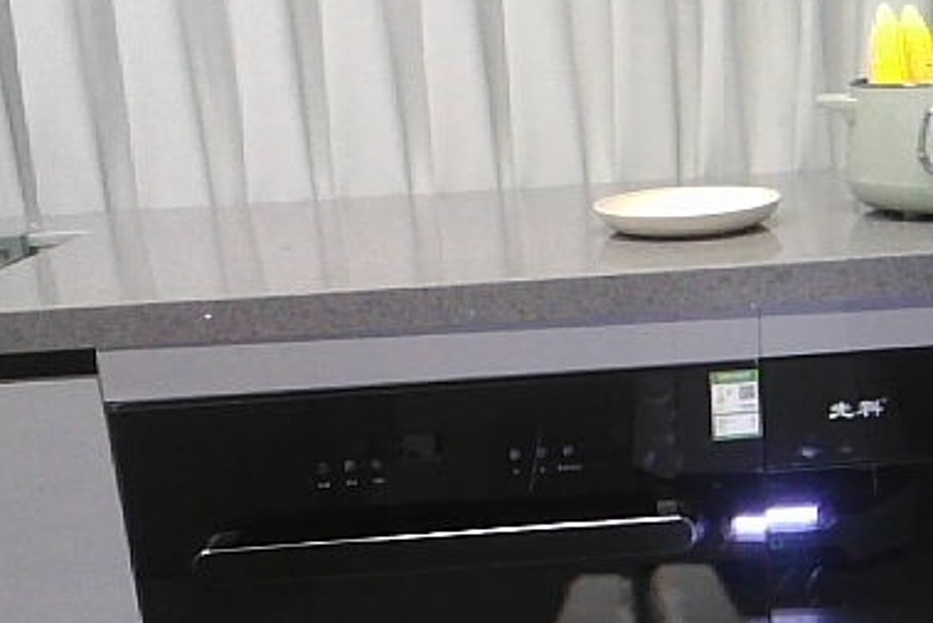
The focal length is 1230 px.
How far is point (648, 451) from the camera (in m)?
1.119
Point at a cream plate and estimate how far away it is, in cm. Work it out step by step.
Pixel: (678, 213)
Edge pixels: (596, 213), (771, 213)
Apparent size = 771 - 596 = 175 px
Physical size ≈ 17.3 cm
Distance from the camera = focal length · physical size / apparent size = 1230 · 17.3 / 175 = 121.6 cm
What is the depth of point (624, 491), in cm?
112.8
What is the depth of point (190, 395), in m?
1.086
